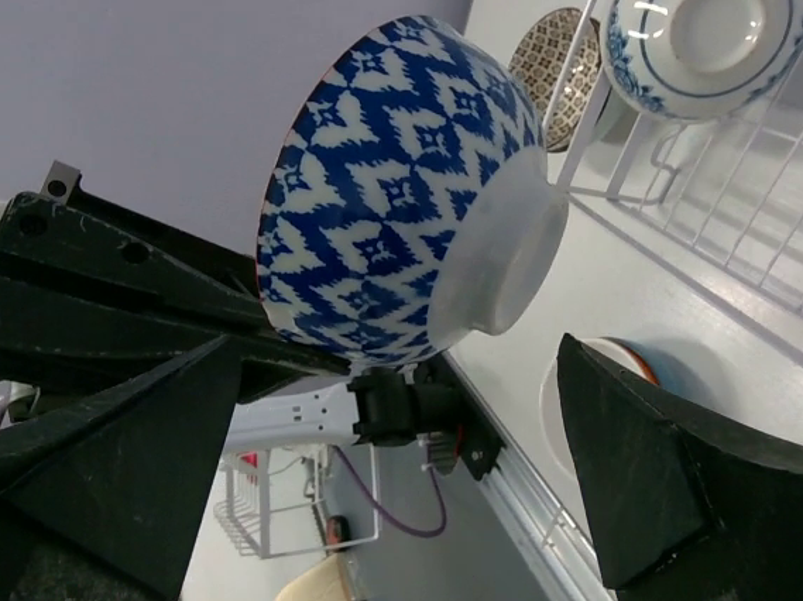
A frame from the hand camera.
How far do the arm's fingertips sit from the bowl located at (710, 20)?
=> I estimate 0.267 m.
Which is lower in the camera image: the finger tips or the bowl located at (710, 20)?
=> The finger tips are lower in the camera image.
